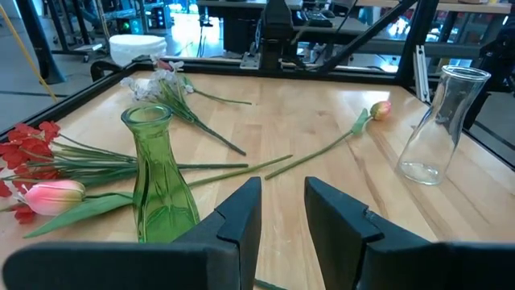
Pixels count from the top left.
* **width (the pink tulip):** 3.2 centimetres
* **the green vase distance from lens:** 20.9 centimetres
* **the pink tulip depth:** 24.5 centimetres
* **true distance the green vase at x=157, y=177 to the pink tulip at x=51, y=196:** 12.3 centimetres
